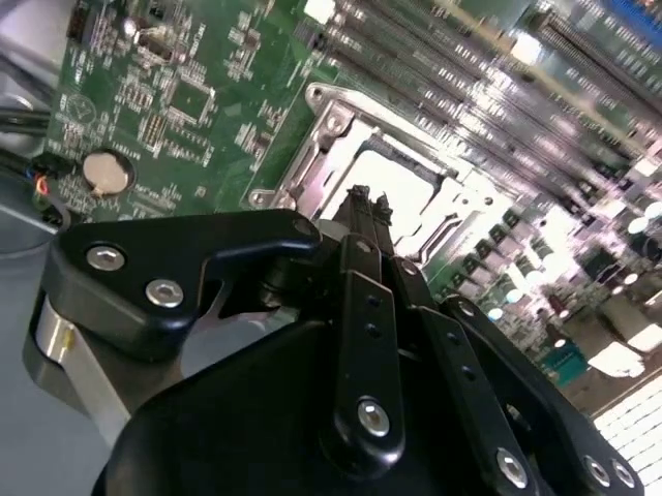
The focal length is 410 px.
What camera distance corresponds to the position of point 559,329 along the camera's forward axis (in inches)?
9.20

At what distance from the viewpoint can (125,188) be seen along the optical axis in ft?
0.626

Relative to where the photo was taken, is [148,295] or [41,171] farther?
[41,171]

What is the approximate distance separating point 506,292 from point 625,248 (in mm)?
63

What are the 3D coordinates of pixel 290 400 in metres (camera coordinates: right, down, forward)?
(-0.006, 0.026, 0.068)

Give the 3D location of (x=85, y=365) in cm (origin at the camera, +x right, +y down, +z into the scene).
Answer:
(-4.1, 2.0, 6.9)

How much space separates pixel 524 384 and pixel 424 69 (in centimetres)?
12.3

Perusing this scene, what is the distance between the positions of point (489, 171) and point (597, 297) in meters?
0.103

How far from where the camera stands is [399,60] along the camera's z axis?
16.1 cm

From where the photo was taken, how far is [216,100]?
0.569 feet

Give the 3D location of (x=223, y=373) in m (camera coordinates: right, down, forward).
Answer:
(-0.017, 0.021, 0.067)

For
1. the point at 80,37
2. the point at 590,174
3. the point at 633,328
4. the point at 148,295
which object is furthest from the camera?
the point at 633,328

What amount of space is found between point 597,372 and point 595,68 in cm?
16.4

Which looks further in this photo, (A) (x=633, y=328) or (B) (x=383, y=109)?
(A) (x=633, y=328)

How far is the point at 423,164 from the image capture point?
0.598 ft

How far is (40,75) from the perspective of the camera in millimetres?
183

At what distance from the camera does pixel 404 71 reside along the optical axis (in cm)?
16.3

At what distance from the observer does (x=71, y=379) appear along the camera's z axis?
7.3 centimetres

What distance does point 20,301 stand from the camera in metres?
0.165

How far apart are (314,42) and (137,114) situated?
8.5 centimetres

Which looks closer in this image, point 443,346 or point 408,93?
point 443,346

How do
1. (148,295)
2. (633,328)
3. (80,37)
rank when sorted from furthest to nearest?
(633,328) → (80,37) → (148,295)

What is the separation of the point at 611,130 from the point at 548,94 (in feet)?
0.113
